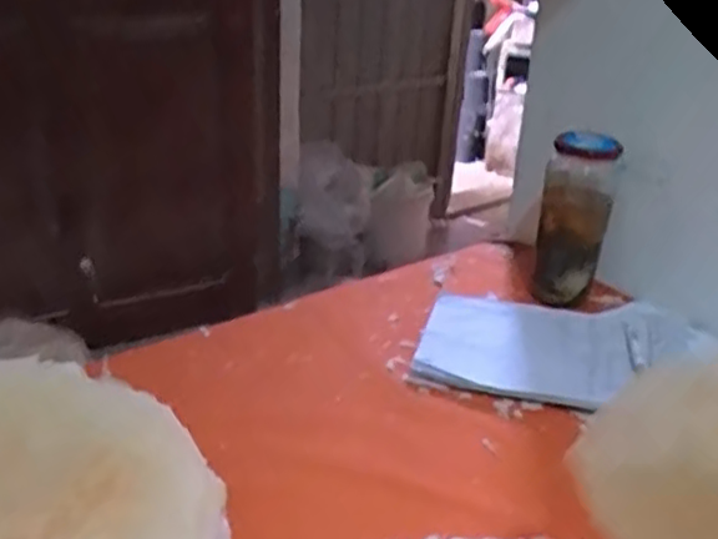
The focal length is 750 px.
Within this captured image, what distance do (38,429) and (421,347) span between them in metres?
0.390

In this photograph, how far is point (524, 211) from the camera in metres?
1.032

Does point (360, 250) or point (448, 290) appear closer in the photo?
point (448, 290)

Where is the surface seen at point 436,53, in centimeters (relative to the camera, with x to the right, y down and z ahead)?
(23.4, -64.9, 225.3)

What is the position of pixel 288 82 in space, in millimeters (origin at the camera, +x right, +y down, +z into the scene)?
(-176, -466, 1878)

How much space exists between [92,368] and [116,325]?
1119 millimetres

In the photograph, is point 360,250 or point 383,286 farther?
point 360,250

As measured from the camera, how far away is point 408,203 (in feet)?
7.095

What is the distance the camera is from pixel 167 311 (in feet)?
6.181

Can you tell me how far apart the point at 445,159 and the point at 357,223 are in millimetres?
517

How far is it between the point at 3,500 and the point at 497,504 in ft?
1.271

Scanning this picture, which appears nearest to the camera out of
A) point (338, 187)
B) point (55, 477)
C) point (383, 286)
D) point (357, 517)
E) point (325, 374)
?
point (55, 477)

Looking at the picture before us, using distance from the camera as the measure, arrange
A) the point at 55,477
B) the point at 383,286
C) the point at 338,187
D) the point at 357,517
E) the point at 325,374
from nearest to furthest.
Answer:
the point at 55,477, the point at 357,517, the point at 325,374, the point at 383,286, the point at 338,187

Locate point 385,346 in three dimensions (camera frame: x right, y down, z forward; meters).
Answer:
(0.029, 0.084, 0.823)

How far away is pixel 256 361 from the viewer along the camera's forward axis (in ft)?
2.566

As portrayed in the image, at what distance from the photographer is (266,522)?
1.946 ft

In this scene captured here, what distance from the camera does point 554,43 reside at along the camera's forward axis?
94.0 centimetres

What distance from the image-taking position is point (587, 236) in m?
0.880

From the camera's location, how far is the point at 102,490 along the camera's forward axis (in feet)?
1.833

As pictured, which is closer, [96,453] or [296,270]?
[96,453]

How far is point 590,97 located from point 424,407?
46.4cm

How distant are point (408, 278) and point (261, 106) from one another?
100.2 cm

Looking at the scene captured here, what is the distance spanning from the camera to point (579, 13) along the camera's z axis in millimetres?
910
